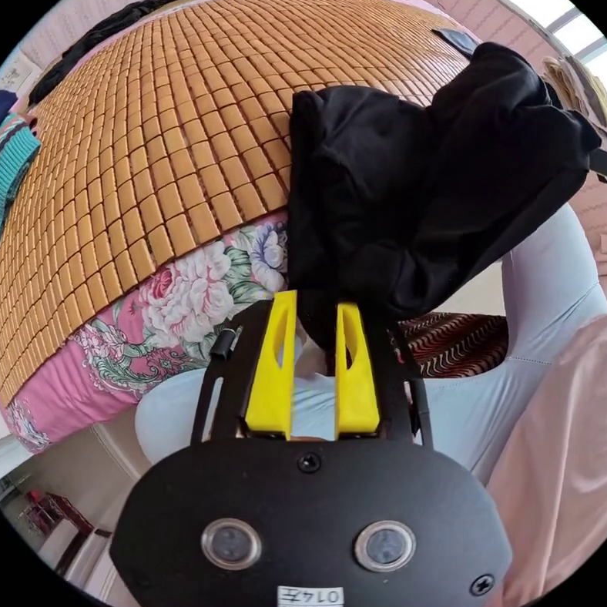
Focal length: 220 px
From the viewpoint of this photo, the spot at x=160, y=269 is 20.1 cm away.
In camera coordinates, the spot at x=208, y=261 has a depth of 20.7 cm.
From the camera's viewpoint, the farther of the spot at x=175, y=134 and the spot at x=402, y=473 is the spot at x=175, y=134.
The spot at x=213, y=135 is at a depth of 20.5 cm.
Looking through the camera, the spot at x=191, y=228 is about 20.0 cm away.
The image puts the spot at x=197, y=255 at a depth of 20.5 cm.
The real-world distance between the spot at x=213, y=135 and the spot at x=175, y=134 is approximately 5.4 cm.
